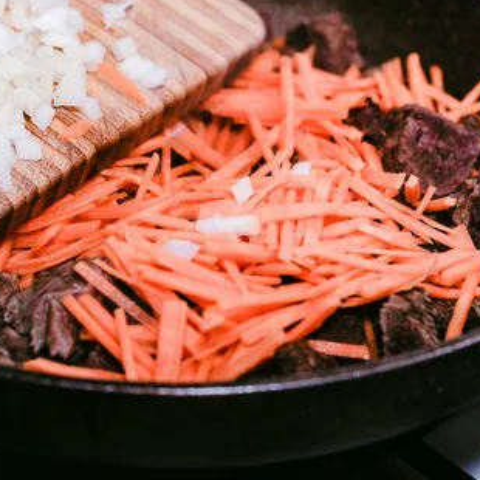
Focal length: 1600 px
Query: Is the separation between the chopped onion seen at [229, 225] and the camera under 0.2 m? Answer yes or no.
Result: No
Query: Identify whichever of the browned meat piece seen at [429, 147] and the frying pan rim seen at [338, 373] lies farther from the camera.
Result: The browned meat piece is the more distant one.
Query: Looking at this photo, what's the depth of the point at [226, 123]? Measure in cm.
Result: I'd say 56 cm.
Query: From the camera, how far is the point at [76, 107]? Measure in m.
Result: About 0.51 m from the camera.
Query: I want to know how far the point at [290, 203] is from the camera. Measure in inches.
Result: The depth is 19 in.
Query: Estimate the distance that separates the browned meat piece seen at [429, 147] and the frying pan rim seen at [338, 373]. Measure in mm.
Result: Best guess: 139 mm.
